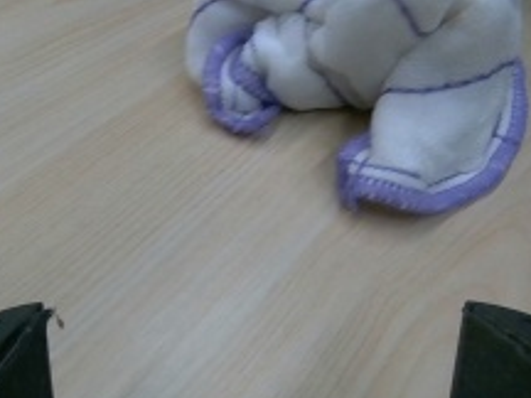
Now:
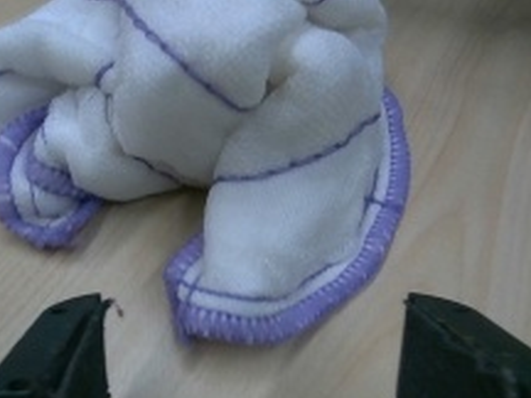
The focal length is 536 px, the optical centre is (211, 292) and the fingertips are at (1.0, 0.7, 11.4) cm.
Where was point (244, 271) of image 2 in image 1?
[406, 153]
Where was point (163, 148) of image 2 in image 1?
[350, 61]
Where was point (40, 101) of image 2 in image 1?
[243, 25]
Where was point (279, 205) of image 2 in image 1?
[433, 113]
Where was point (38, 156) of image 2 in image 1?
[244, 61]
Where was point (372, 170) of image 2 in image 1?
[498, 111]
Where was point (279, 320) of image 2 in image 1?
[425, 198]
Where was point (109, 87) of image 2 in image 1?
[315, 10]
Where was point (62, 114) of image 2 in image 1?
[266, 32]
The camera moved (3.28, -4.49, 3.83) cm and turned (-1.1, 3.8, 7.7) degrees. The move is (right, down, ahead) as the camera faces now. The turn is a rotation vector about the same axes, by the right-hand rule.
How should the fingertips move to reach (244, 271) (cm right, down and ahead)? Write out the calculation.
Match in image 1: (406, 153)
Lens distortion: small
With the camera's turn undone = (406, 153) rotated by (1.1, -3.8, -7.7) degrees = (347, 123)
Shift in y = 123 - 271 = -148 px
Pixels from centre = 123 - 292 = -169 px
Depth = (focal length * move down - pixels from centre * move ahead) / shift = (536 * (-4.49) - (-169) * 3.83) / (-148) = (-2406.64 - (-647.27)) / (-148) = -1759.37 / (-148) = 11.9 cm
Right of the camera = (x - centre x) * depth / focal length = (244 - 211) * 11.9 / 536 = 0.7 cm
Down from the camera = (y - centre y) * depth / focal length = (271 - 292) * 11.9 / 536 = -0.5 cm
From the fingertips = (right, down, depth) - fingertips = (0.7, -0.5, 11.9) - (1.0, 0.7, 11.4) = (-0.3, -1.2, 0.5) cm
Between the fingers? maybe
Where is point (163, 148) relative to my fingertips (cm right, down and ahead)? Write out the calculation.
Match in image 1: (350, 61)
Lens distortion: small
With the camera's turn undone = (350, 61) rotated by (1.1, -3.8, -7.7) degrees = (281, 38)
Shift in x = 281 - 163 = 118 px
Pixels from centre = 281 - 211 = 70 px
Depth = (focal length * move right - pixels from centre * move ahead) / shift = (536 * 3.28 - 70 * 3.83) / 118 = (1758.08 - 268.1) / 118 = 1489.98 / 118 = 12.6 cm
Right of the camera = (x - centre x) * depth / focal length = (163 - 211) * 12.6 / 536 = -1.1 cm
Down from the camera = (y - centre y) * depth / focal length = (148 - 292) * 12.6 / 536 = -3.4 cm
From the fingertips = (right, down, depth) - fingertips = (-1.1, -3.4, 12.6) - (1.0, 0.7, 11.4) = (-2.1, -4.1, 1.2) cm
Between the fingers? no
